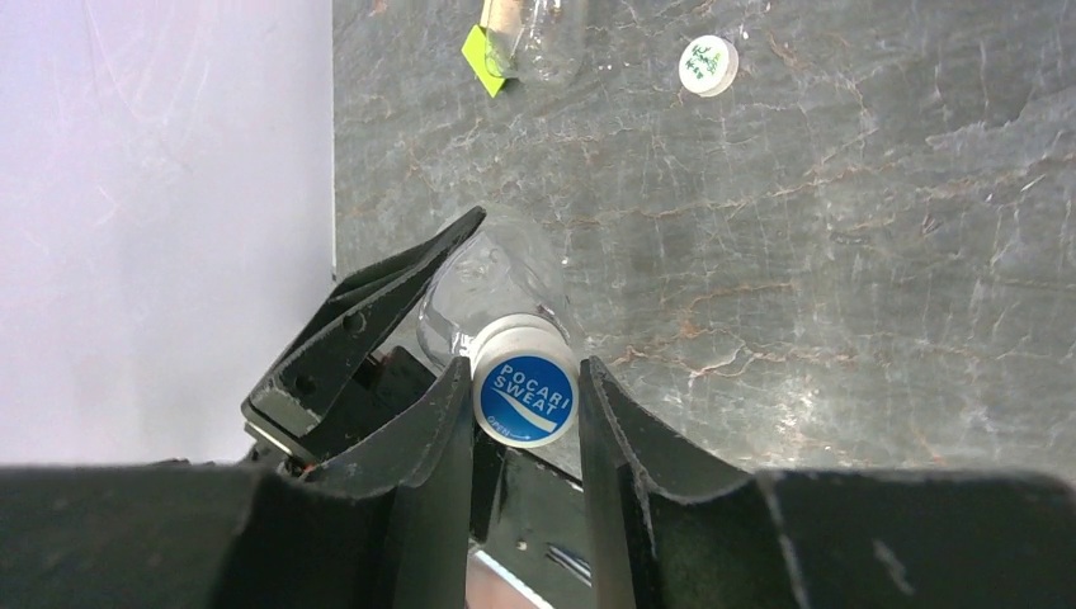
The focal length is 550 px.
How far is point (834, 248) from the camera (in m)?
0.27
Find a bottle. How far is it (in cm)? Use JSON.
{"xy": [517, 348], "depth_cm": 13.8}
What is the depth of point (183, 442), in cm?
66.5
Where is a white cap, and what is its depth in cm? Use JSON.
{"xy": [707, 60], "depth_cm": 29.1}
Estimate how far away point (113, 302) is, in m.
0.58
